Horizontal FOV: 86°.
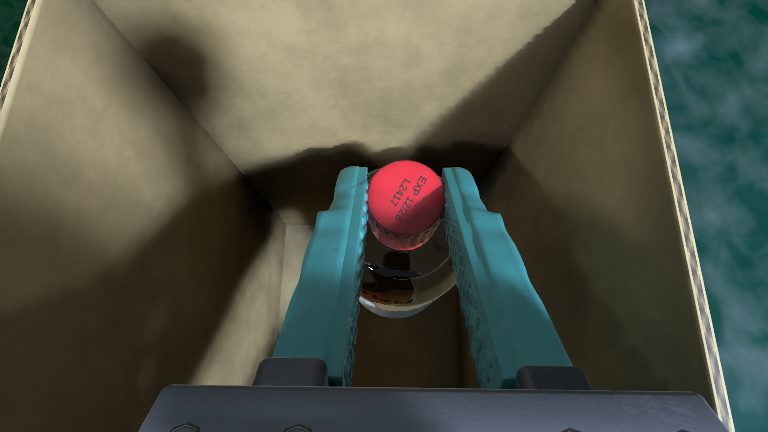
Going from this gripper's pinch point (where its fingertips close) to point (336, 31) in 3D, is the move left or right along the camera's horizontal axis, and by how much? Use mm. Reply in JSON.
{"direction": "left", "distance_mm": 24}

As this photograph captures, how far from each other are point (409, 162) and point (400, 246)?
0.035 metres

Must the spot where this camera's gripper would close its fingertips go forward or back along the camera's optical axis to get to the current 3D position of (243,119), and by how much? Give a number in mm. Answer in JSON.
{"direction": "forward", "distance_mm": 23}

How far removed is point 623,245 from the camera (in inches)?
4.26

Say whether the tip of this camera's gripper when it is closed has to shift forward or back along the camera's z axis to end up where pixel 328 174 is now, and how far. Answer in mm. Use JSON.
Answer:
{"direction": "forward", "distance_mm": 86}

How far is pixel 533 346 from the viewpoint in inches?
3.21

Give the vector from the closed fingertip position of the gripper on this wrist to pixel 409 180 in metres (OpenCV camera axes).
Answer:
(0.001, -0.001, -0.015)

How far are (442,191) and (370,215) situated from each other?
2.8cm

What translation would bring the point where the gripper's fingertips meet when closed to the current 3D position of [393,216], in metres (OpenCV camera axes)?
(-0.005, 0.012, -0.019)

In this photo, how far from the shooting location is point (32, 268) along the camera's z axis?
104mm

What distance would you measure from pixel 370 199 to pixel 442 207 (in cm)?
2.6

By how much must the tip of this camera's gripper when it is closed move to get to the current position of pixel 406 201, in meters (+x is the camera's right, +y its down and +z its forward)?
(0.000, 0.007, -0.017)

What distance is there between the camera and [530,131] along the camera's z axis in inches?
7.06

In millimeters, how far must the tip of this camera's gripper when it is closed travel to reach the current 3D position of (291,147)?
80

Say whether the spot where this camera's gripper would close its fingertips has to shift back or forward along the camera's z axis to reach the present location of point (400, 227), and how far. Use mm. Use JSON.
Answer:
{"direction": "back", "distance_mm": 20}

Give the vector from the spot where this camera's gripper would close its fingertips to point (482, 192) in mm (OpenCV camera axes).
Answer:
(56, -3, 101)

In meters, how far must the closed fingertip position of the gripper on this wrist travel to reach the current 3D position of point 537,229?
0.058

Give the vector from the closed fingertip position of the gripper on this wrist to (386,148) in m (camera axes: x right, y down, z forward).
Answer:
(-0.007, -0.024, 0.051)

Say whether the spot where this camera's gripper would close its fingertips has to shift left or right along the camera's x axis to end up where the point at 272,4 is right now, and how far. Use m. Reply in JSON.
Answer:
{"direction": "left", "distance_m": 0.042}

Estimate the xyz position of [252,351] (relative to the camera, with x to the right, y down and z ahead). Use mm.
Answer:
(-89, 91, 278)
